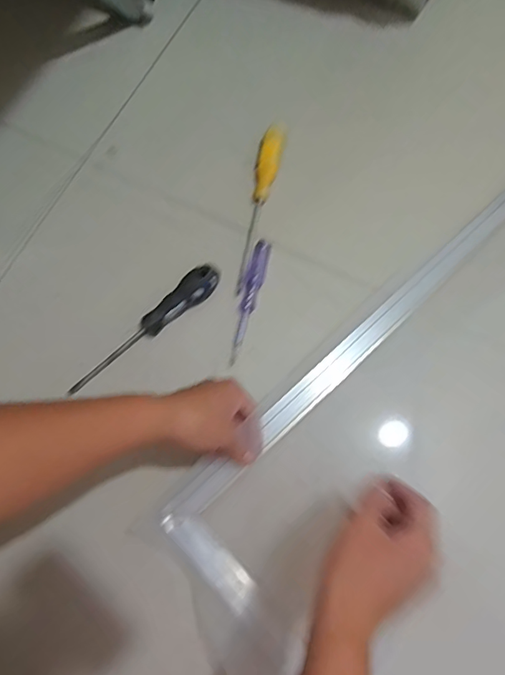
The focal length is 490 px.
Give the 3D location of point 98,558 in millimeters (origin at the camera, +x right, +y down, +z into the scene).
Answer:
(-155, 222, 496)

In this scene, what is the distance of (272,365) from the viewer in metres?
0.561

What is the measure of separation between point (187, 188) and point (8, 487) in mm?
472

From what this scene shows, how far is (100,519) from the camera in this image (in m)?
0.503

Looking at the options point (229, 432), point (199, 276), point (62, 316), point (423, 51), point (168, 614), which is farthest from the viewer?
point (423, 51)

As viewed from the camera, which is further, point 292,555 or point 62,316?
point 62,316

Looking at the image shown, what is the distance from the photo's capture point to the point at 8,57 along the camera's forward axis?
700 millimetres

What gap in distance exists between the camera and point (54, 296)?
0.618m

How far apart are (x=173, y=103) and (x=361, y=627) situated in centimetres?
65.0

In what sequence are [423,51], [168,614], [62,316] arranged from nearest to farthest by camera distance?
[168,614] → [62,316] → [423,51]

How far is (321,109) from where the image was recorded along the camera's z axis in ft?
2.311

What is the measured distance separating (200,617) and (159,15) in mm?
760

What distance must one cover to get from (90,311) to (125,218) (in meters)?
0.130

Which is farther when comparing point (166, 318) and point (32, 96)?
point (32, 96)

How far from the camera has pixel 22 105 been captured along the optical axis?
657 mm

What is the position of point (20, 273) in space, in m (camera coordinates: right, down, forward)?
(-0.286, -0.080, 0.606)

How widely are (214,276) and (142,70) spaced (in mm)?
345

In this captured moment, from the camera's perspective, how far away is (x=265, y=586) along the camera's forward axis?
475 mm

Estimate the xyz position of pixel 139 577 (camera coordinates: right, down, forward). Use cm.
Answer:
(-11.2, 23.7, 48.9)

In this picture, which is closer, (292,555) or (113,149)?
(292,555)

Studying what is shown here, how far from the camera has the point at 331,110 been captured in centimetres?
70.8

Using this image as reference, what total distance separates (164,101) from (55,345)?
365mm

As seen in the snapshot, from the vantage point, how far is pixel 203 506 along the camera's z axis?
0.503 meters
